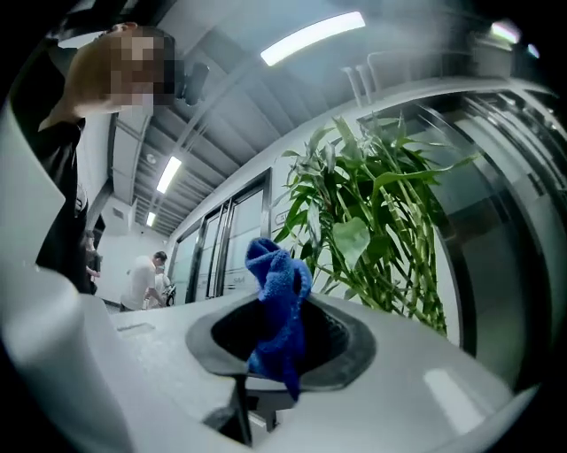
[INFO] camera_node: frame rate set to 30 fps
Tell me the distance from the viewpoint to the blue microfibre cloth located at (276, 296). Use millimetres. 78
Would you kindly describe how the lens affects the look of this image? The wide-angle lens makes straight lines look curved and leaves the corners dark.
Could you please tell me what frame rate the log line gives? The log line gives a frame rate of 30 fps.
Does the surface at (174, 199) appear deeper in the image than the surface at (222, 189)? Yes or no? yes
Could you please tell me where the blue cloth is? The blue cloth is in the black-rimmed opening, next to the leafy green plant.
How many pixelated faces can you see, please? One pixelated face
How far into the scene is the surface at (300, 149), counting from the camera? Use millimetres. 1453
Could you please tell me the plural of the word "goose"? Geese
